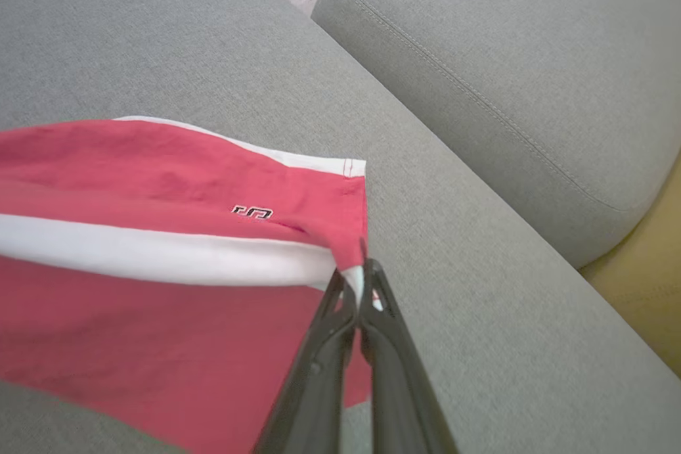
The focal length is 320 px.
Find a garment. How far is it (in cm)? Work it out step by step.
Location: (165, 315)
Endpoints: (105, 413), (166, 120)
Apparent size = sqrt((166 - 105)^2 + (413 - 120)^2) = 299 px
Real size: about 19.4 cm
Depth = focal length * real size / apparent size = 320 * 19.4 / 299 = 20.8 cm
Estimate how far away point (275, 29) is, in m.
0.33
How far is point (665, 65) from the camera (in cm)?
46.8
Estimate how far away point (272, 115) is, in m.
0.28
